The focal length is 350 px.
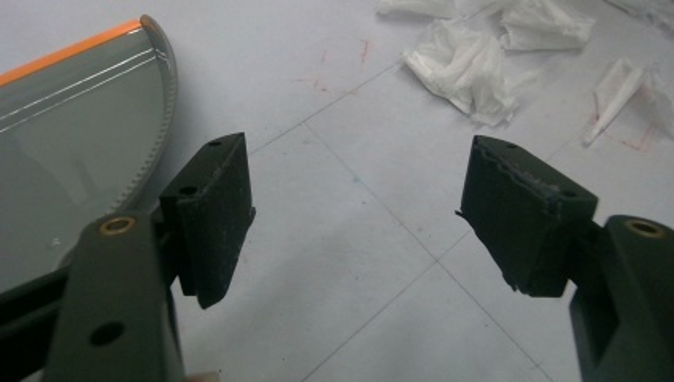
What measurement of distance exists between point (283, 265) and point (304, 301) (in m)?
0.017

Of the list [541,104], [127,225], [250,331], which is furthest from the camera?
[541,104]

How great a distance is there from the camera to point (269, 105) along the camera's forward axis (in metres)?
0.180

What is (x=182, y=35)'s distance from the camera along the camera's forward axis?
0.676 ft

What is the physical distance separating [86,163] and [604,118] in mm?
254

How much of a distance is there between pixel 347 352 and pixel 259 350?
0.105 feet

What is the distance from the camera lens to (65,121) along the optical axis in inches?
6.87

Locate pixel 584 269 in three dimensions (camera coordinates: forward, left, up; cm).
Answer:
(6.9, -5.1, -1.6)

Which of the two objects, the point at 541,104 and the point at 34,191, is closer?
the point at 34,191

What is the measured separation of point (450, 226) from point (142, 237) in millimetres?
117

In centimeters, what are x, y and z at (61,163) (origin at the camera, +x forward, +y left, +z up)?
(16.3, 13.1, 1.3)

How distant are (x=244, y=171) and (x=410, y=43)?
0.145 m

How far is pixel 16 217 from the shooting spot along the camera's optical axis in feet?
0.495

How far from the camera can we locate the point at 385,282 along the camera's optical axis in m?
0.137

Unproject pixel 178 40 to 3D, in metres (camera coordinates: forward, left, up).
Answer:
(0.204, 0.093, 0.089)

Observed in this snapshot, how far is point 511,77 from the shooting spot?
7.19 inches

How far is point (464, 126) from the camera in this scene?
0.563 ft

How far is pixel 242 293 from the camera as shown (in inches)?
5.31

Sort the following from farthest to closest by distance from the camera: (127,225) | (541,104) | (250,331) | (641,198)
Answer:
(541,104) > (641,198) > (250,331) > (127,225)

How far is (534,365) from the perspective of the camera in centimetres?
12.1

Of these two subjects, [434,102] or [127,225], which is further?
[434,102]

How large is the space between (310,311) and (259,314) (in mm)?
19
